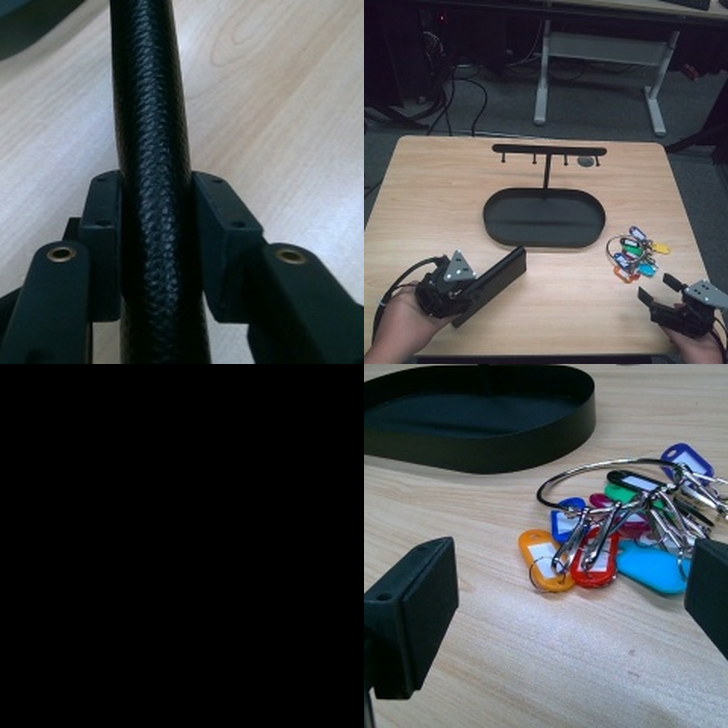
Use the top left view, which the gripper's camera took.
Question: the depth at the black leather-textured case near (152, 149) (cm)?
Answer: approx. 9.8 centimeters

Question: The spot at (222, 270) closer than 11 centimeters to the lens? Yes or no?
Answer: yes

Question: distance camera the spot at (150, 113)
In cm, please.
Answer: approx. 10.2 centimeters

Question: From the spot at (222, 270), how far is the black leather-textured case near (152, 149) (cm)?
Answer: approx. 3.8 centimeters

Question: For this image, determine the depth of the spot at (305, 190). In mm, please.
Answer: approx. 195 millimeters

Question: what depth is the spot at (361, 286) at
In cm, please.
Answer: approx. 18.2 centimeters

